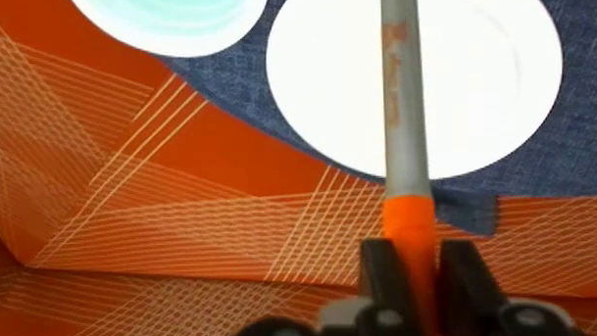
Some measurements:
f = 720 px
[request] What is the depth value of the white plate seen at <484, 70>?
A: 29.7 centimetres B: 47.3 centimetres C: 18.6 centimetres D: 75.5 centimetres
[reply] B: 47.3 centimetres
[request] Say the depth of the surface at <181, 191>.
A: 61.5 centimetres B: 102.0 centimetres C: 169.1 centimetres
[reply] B: 102.0 centimetres
[request] is the marker seen at <404, 79> further away than 40 centimetres from cam
A: Yes B: No
[reply] B: No
[request] Which lies at the greater depth: the surface at <303, 258> or the surface at <234, 53>?
A: the surface at <234, 53> B: the surface at <303, 258>
[reply] B: the surface at <303, 258>
[request] Work out whether the surface at <78, 244> or the surface at <422, 274> is the more distant one.
A: the surface at <78, 244> B: the surface at <422, 274>
[reply] A: the surface at <78, 244>
[request] The surface at <31, 293>: more than 54 centimetres from the lens or not?
A: Yes B: No
[reply] A: Yes
[request] How far into the scene is the surface at <168, 174>, counting from the camera?
A: 155.9 centimetres B: 100.0 centimetres
[reply] B: 100.0 centimetres
